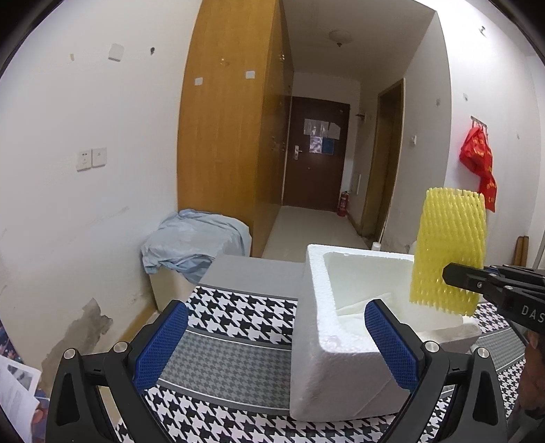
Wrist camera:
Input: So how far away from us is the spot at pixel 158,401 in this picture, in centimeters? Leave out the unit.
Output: 17.1
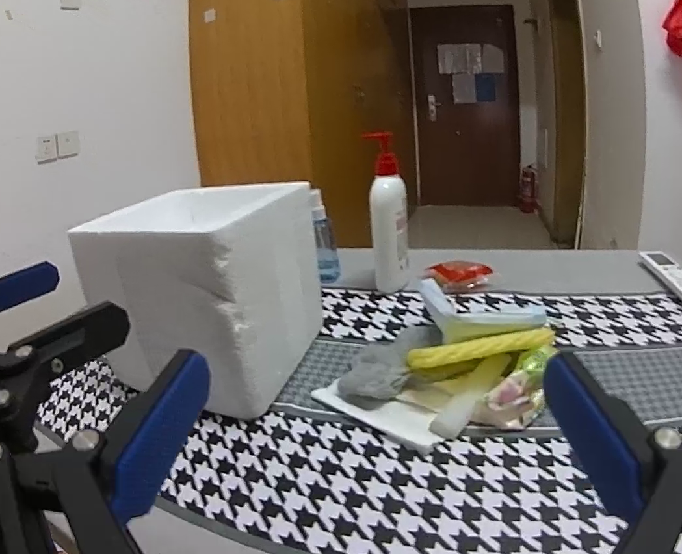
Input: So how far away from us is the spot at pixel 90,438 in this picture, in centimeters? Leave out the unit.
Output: 7.0
